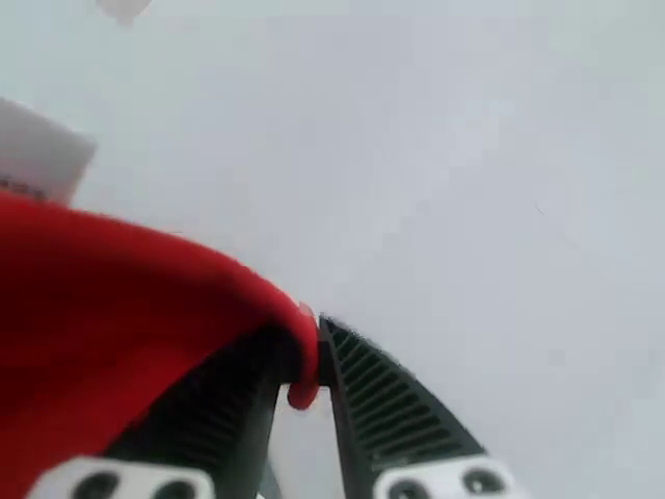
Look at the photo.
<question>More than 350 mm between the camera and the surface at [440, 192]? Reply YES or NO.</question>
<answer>YES</answer>
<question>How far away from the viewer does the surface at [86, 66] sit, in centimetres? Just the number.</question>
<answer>50.5</answer>
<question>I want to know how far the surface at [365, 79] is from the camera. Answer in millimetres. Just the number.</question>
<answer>623</answer>
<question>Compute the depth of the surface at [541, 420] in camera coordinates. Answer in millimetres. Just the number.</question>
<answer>583</answer>
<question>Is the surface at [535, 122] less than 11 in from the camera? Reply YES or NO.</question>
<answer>NO</answer>
